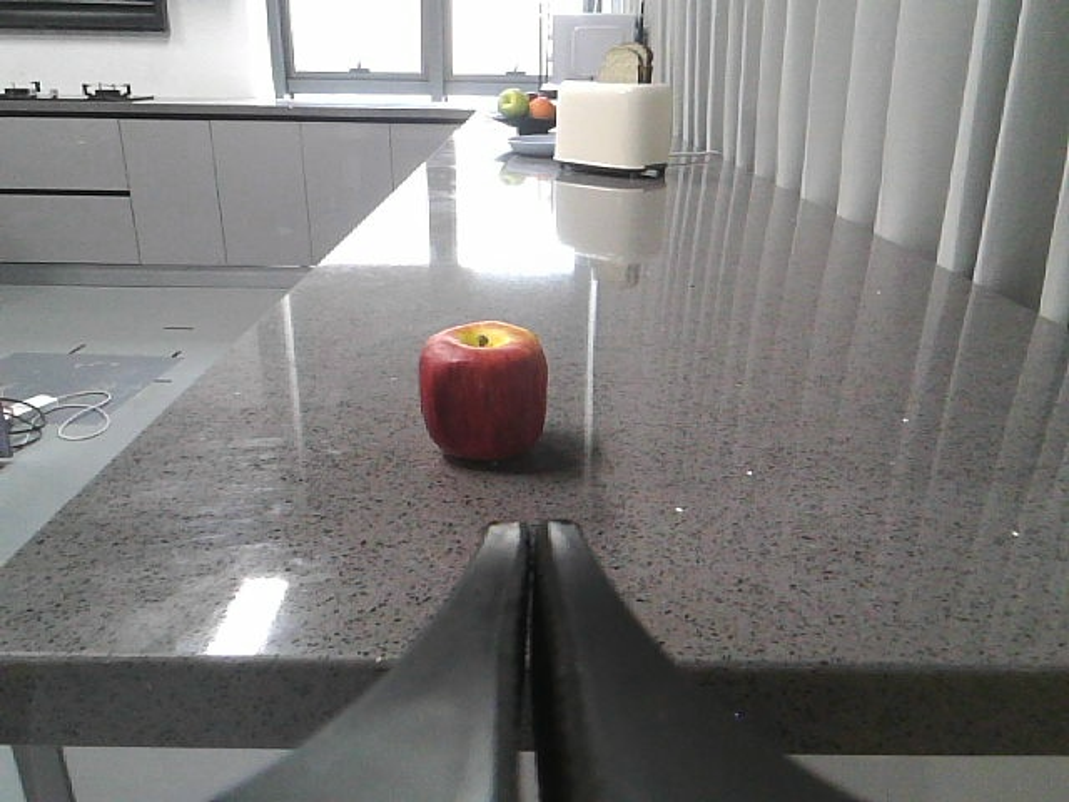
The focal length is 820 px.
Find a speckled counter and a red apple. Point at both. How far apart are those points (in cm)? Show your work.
Speckled counter: at (802, 500), depth ~ 39.6 cm
Red apple: at (481, 393), depth ~ 41.1 cm
Difference across the image ~ 16.2 cm
Depth difference = 41.1 - 39.6 = 1.5 cm
Straight-line distance = sqrt(difference across the image**2 + depth difference**2) = sqrt(16.2**2 + 1.5**2) = 16.3 cm
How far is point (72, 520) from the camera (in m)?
0.368
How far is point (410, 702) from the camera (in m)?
0.075
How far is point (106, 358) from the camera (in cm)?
321.4
